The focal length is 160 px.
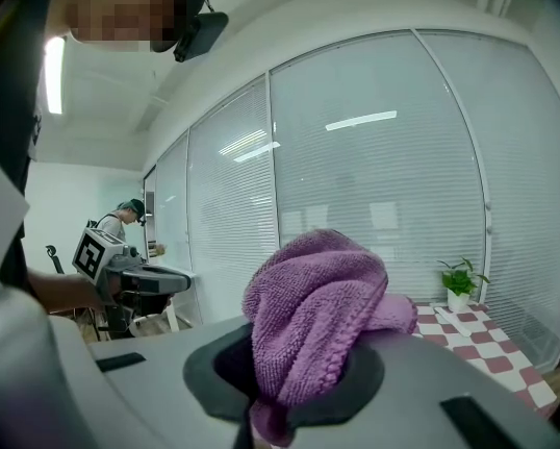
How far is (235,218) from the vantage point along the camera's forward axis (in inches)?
43.96

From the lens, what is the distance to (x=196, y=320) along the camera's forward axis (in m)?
1.506

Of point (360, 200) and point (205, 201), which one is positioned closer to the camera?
point (360, 200)

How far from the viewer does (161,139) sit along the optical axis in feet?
6.299

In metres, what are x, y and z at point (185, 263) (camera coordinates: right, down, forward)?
(-1.007, 0.401, 1.523)

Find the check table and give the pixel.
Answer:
(485, 344)

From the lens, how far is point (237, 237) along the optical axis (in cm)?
110.7

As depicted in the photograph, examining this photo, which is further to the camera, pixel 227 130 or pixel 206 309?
pixel 206 309

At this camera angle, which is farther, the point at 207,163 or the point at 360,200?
the point at 207,163

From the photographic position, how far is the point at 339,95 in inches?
28.55

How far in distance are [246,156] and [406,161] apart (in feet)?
3.202

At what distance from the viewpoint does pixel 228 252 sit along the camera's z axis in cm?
116.5

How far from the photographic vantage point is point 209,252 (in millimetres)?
1292

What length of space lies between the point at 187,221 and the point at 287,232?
3.686 feet

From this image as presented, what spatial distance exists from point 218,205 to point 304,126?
2.798 feet

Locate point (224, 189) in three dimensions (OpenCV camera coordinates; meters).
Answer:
(-0.432, -0.275, 1.182)

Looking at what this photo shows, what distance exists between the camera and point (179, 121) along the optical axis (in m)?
1.639

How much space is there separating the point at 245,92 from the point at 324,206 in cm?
119.5
